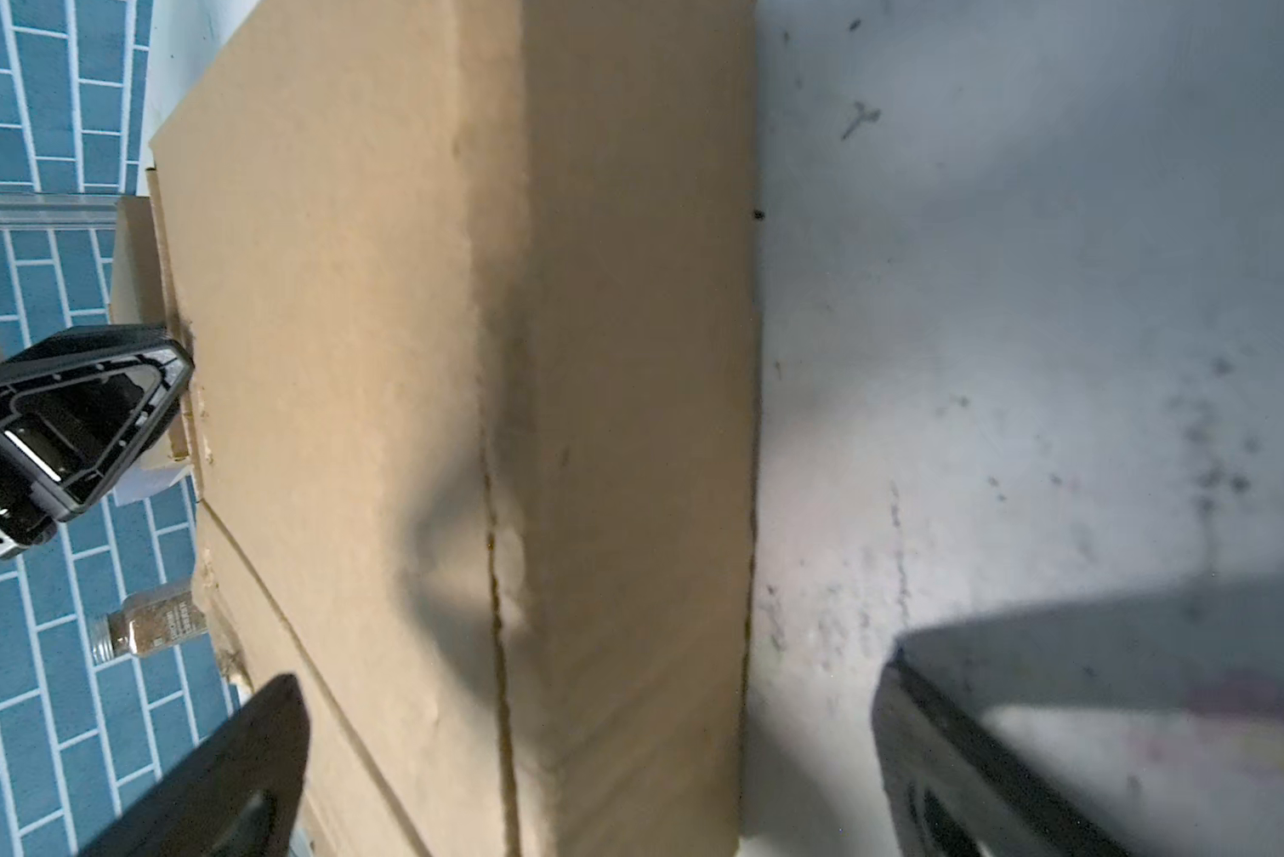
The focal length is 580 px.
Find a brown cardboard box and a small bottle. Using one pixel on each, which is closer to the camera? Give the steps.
Brown cardboard box: pixel (451, 185), depth ≈ 7.1 cm
Small bottle: pixel (156, 620), depth ≈ 57.1 cm
Compare the depths: 7.1 < 57.1
Closer: brown cardboard box
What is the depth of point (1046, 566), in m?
0.078
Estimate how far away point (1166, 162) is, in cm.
6.4
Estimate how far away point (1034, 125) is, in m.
0.072
